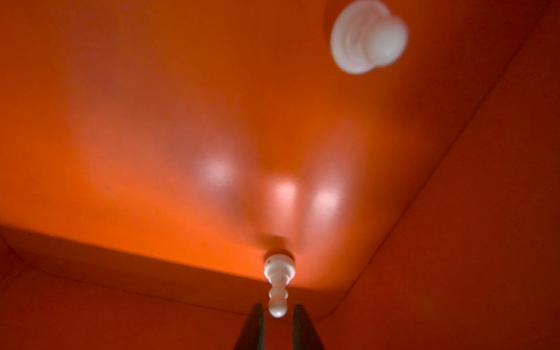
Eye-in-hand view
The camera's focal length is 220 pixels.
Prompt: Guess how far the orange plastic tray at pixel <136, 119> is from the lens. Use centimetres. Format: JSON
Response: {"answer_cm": 7.8}

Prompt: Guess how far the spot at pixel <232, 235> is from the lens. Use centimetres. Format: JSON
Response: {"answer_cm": 10.4}

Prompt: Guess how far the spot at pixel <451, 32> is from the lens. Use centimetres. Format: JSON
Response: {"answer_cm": 6.3}

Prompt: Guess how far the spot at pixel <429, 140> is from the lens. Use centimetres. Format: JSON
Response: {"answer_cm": 7.8}

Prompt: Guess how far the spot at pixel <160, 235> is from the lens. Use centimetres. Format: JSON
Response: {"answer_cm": 10.6}

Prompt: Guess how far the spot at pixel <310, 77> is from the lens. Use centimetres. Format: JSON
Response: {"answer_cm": 7.0}

